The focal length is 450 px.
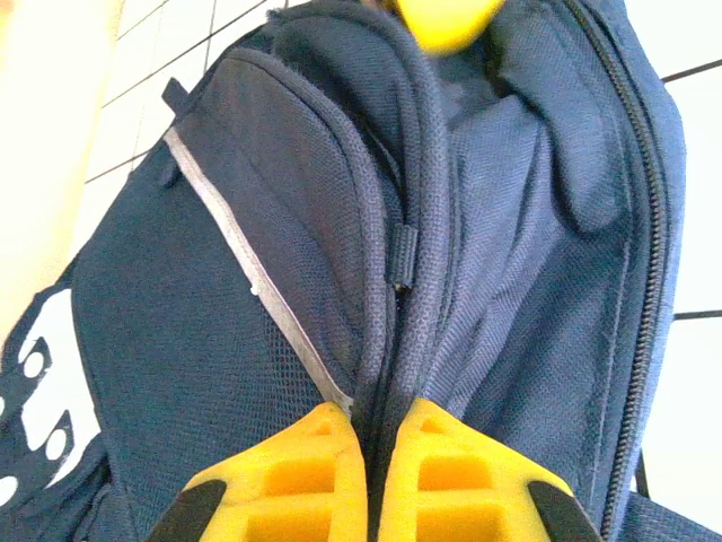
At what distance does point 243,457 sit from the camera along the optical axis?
0.071 meters

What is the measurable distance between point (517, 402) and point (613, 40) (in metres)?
0.108

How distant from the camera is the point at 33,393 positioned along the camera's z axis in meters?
0.242

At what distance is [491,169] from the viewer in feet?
0.400

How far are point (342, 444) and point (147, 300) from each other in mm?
152

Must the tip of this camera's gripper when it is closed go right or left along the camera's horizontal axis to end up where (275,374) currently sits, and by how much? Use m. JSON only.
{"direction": "left", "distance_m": 0.027}

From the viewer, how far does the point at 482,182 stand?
119mm

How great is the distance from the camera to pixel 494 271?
0.410 feet

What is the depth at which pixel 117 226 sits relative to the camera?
23.4 cm

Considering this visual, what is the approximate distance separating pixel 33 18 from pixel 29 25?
0.011 meters

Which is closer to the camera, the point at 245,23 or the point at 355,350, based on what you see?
the point at 355,350

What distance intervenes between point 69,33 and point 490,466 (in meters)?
0.669

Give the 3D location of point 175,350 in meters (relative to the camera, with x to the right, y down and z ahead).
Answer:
(-0.072, 0.030, 0.176)

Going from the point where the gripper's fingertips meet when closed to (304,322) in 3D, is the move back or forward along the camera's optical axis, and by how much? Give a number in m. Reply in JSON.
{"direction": "forward", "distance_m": 0.031}

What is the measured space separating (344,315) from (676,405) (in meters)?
0.131

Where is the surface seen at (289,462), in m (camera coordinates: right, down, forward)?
(-0.011, 0.030, 0.071)

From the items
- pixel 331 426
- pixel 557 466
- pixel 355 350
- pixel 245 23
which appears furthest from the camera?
pixel 245 23

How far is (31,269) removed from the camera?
0.465 metres

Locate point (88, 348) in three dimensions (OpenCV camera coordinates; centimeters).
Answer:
(-13.0, 3.6, 21.3)

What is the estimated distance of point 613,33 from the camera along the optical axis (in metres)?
0.125

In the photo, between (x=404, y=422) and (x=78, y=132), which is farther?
(x=78, y=132)

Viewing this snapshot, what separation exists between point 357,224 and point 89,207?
478 mm

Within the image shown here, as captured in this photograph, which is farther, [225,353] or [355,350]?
[225,353]

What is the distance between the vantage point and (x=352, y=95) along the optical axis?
121 millimetres

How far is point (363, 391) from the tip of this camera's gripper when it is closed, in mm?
9

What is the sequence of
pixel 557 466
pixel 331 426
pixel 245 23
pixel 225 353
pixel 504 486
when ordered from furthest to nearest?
pixel 245 23
pixel 225 353
pixel 557 466
pixel 331 426
pixel 504 486

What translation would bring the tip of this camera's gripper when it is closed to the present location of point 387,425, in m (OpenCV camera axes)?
(0.004, -0.004, -0.006)
